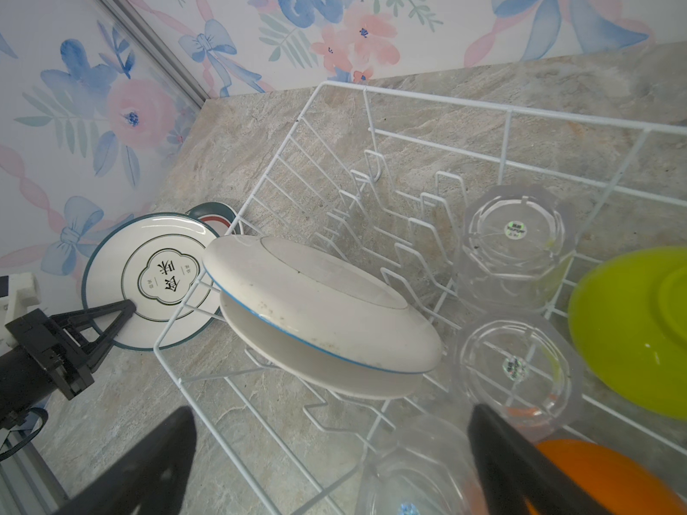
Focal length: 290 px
> If I'm looking through this camera, how far away is the black emblem located at (156, 276)? In centimetres, please. Say it as you would aloud.
Forty centimetres.
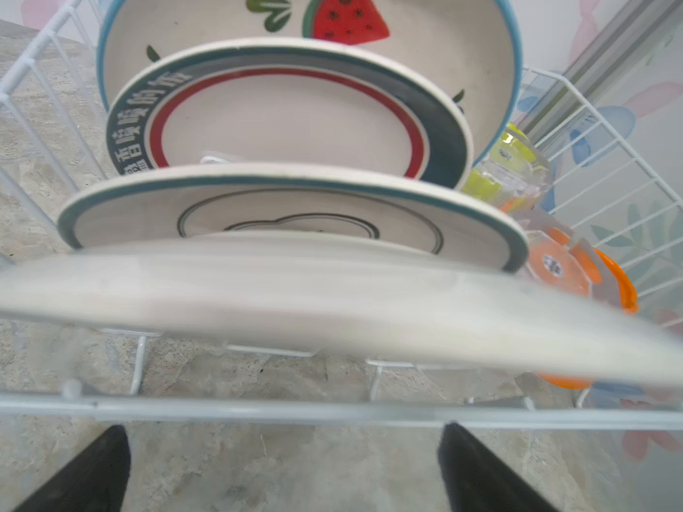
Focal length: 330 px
> If I'm looking through this camera, how far away is the watermelon plate located at (298, 5)? In centimetres, please. Say it as you would aloud.
Thirteen centimetres.
